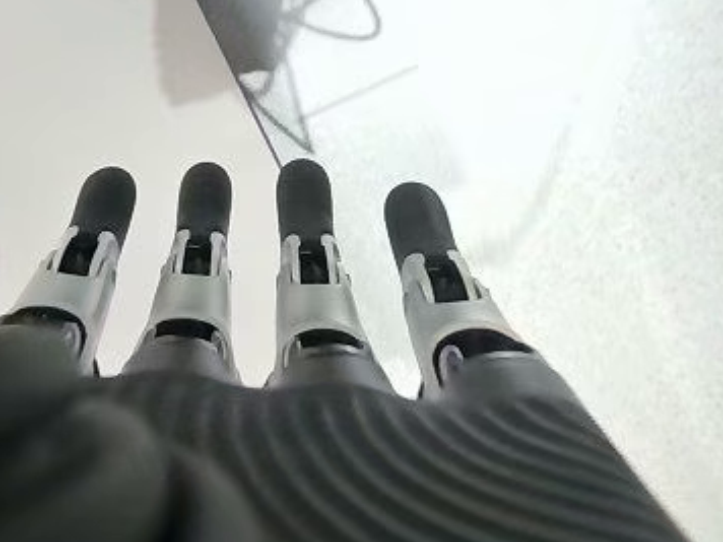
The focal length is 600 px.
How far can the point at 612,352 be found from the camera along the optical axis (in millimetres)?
692

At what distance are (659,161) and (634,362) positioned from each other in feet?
0.66

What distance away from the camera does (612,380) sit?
27.69 inches

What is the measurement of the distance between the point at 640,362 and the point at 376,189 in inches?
11.93

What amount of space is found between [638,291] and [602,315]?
0.04 meters

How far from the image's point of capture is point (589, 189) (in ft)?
2.07

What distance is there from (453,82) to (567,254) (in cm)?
20.1

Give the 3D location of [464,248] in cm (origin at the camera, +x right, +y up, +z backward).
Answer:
(9.9, 2.5, -65.7)

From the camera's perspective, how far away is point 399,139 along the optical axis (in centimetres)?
61.4

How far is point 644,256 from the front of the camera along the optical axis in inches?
25.77

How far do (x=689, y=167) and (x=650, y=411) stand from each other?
24.8 cm

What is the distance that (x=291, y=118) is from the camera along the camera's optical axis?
60.7 centimetres

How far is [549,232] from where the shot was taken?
2.124 ft

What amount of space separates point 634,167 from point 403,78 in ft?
0.72

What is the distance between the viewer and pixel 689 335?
26.87 inches

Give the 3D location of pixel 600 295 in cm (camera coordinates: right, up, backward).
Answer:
(22.1, -1.9, -67.0)

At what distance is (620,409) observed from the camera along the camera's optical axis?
2.346ft

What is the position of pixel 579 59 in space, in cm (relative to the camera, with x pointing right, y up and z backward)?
(19.0, 19.1, -58.7)
